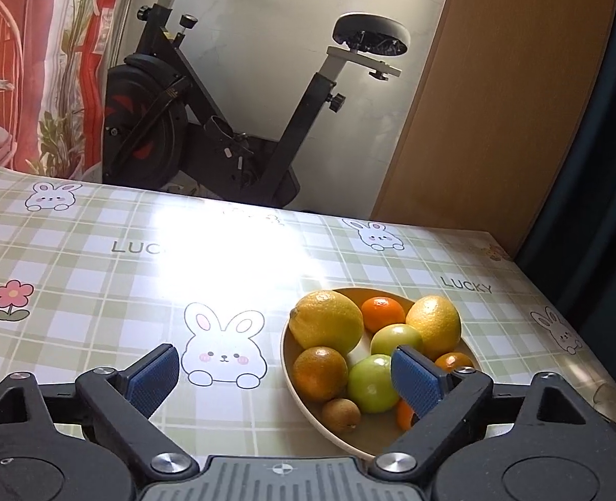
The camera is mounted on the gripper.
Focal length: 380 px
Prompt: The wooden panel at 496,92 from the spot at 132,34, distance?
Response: 1.294 metres

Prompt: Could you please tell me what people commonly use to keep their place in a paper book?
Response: A bookmark

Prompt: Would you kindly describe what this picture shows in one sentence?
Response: A gripper reaches over a table with a checked, rabbit-patterned cloth and a bowl of assorted fruit, with an exercise bike in the background.

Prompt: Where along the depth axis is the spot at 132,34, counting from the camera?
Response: 1.186 metres

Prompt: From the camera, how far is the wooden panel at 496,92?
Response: 0.567 metres

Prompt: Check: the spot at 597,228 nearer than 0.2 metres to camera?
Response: no

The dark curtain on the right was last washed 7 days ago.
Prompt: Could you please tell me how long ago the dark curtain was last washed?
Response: The dark curtain was last washed 7 days ago.

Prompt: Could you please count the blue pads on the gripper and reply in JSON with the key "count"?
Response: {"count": 2}

